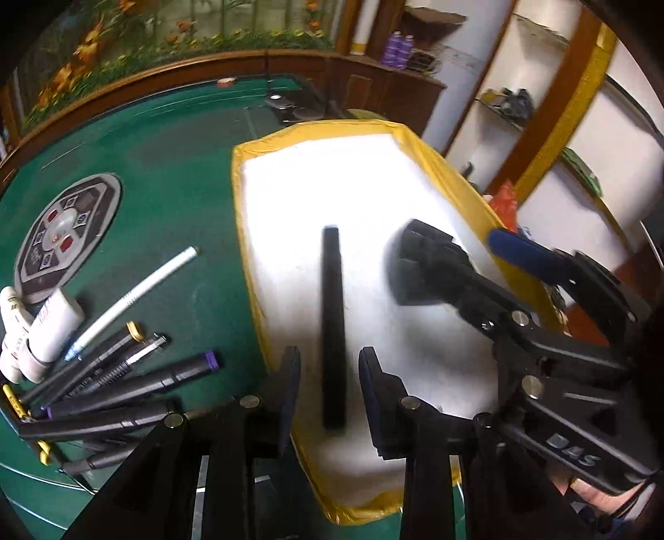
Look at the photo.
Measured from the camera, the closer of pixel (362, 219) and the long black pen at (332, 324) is the long black pen at (332, 324).
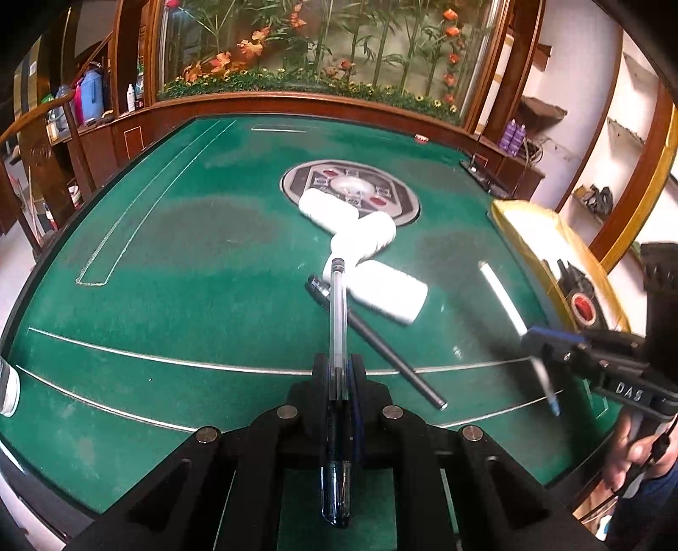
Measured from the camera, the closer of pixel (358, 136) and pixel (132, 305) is pixel (132, 305).
